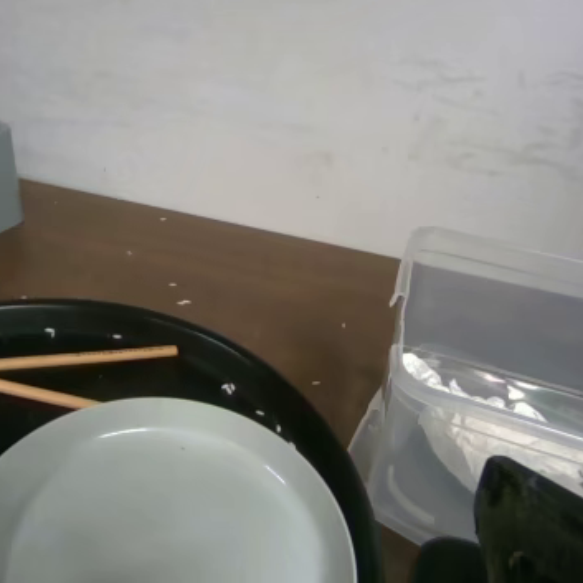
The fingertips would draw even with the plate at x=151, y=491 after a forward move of 0.144 metres.
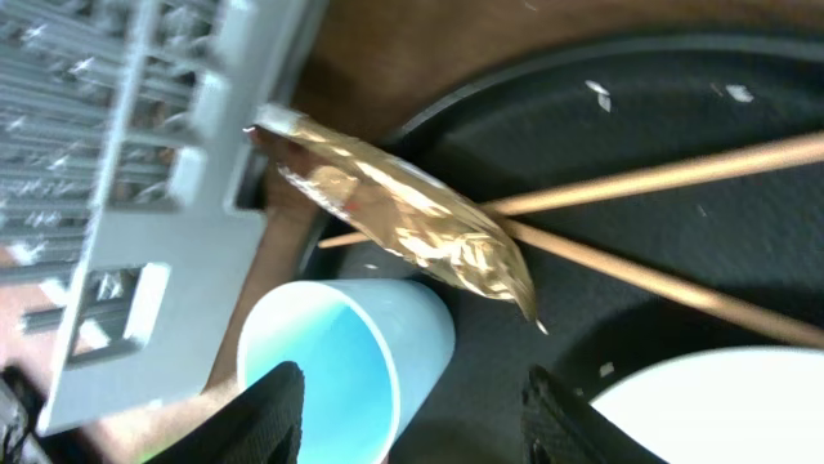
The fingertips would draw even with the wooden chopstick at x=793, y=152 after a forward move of 0.081 metres.
